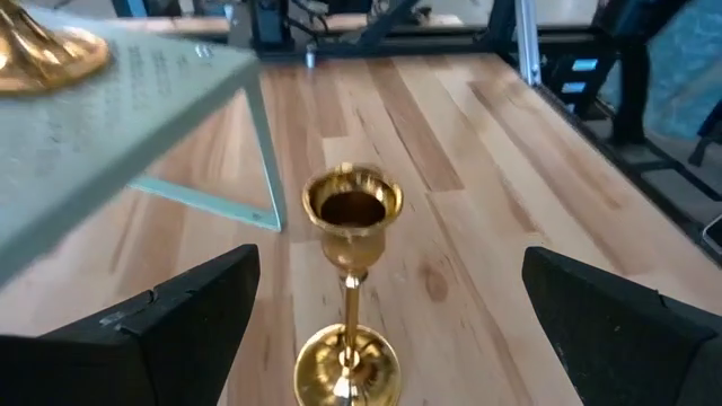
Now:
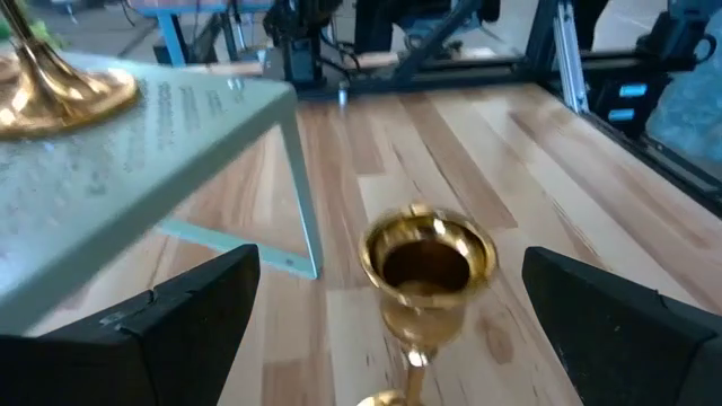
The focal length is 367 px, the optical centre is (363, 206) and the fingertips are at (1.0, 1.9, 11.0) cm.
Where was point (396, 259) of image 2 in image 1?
[333, 207]
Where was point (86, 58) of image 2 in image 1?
[51, 16]
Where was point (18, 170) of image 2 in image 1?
[1, 130]
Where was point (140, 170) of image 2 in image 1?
[115, 132]
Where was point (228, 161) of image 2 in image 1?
[201, 126]
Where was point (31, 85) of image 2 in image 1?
[7, 47]
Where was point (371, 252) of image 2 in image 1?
[312, 199]
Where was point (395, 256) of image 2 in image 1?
[331, 204]
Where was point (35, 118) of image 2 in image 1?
[13, 80]
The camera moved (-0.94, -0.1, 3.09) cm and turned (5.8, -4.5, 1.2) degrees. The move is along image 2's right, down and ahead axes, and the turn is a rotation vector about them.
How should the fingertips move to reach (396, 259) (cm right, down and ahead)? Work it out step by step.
Match in image 1: (333, 207)
Lens distortion: small
Corrected for the turn = (333, 207) rotated by (-5.8, 4.5, -1.2) degrees = (362, 245)
Parallax in x = 362 - 396 = -34 px
Pixels from centre = 362 - 363 = -1 px
Depth = (focal length * move right - pixels from centre * move ahead) / parallax = (367 * (-0.94) - (-1) * 3.09) / (-34) = (-344.98 - (-3.09)) / (-34) = -341.89 / (-34) = 10.1 cm
Right of the camera = (x - centre x) * depth / focal length = (396 - 363) * 10.1 / 367 = 0.9 cm
Down from the camera = (y - centre y) * depth / focal length = (259 - 206) * 10.1 / 367 = 1.5 cm
Offset = (right, down, depth) - fingertips = (0.9, 1.5, 10.1) - (1.0, 1.9, 11.0) = (-0.1, -0.4, -0.9) cm
Between the fingers? yes
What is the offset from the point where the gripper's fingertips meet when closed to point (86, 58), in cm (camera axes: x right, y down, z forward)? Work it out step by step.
Match in image 1: (51, 16)
Lens distortion: small
Corrected for the turn = (51, 16) rotated by (-5.8, 4.5, -1.2) degrees = (106, 76)
Parallax in x = 106 - 86 = 20 px
Pixels from centre = 106 - 363 = -257 px
Depth = (focal length * move right - pixels from centre * move ahead) / parallax = (367 * (-0.94) - (-257) * 3.09) / 20 = (-344.98 - (-794.13)) / 20 = 449.15 / 20 = 22.5 cm
Right of the camera: about -17.3 cm
Down from the camera: about -9.2 cm
Offset = (right, down, depth) - fingertips = (-17.3, -9.2, 22.5) - (1.0, 1.9, 11.0) = (-18.3, -11.1, 11.5) cm
Between the fingers? no
